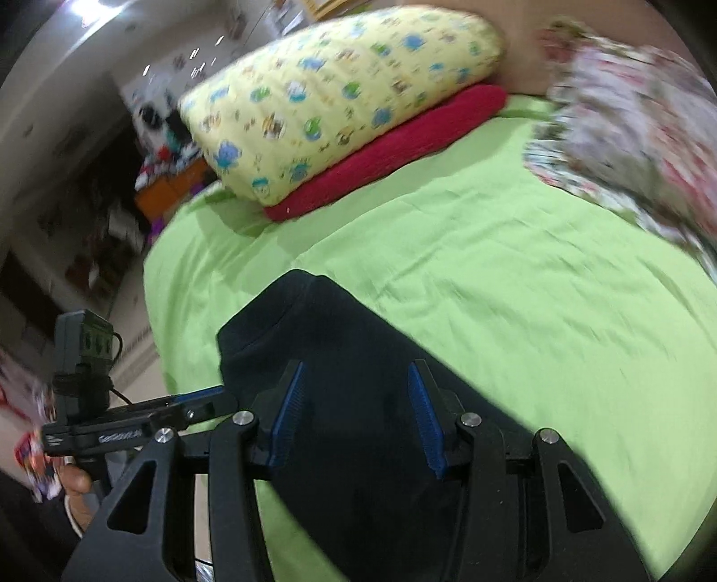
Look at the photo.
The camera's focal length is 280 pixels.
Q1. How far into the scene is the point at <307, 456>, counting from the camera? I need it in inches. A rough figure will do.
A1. about 7 inches

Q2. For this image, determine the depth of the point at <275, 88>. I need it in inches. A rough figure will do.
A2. about 10 inches

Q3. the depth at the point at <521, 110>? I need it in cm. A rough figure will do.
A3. about 32 centimeters

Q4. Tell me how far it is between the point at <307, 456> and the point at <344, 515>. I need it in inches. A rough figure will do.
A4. about 2 inches

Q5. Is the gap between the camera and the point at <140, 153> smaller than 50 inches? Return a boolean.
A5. false

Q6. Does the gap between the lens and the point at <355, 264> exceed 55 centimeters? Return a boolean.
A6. false

